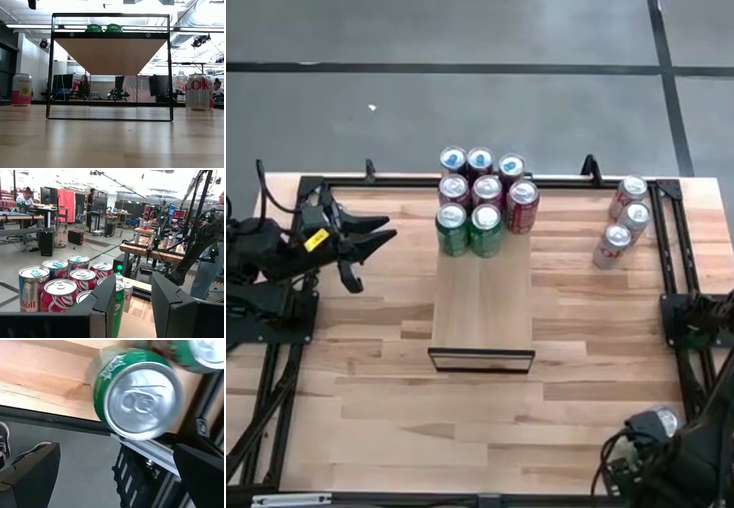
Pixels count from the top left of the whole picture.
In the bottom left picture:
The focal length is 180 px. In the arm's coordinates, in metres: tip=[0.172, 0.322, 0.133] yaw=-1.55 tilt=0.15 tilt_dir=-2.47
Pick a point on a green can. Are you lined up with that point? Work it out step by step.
Green can: pixel (139, 393)
Going straight down, the gripper lands at: (116, 429)
Offset right in the image ≈ 0.018 m
Offset up in the image ≈ 0.026 m
Image right, in the arm's axes = (cos(yaw), sin(yaw)) = (cos(-1.55), sin(-1.55)) = (0.021, -1.000)
Image up, in the arm's axes = (-sin(yaw), cos(yaw)) = (1.000, 0.021)
Move = offset right * image right + offset up * image up = 0.018 * (0.021, -1.000) + 0.026 * (1.000, 0.021) = (0.026, -0.017) m
Goal = tip + move = (0.172, 0.322) + (0.026, -0.017) = (0.198, 0.305) m
Length of the move = sqrt(0.026^2 + (-0.017)^2) = 0.031 m
Lined up (within 0.02 m)? 0.031 >= 0.02, so no
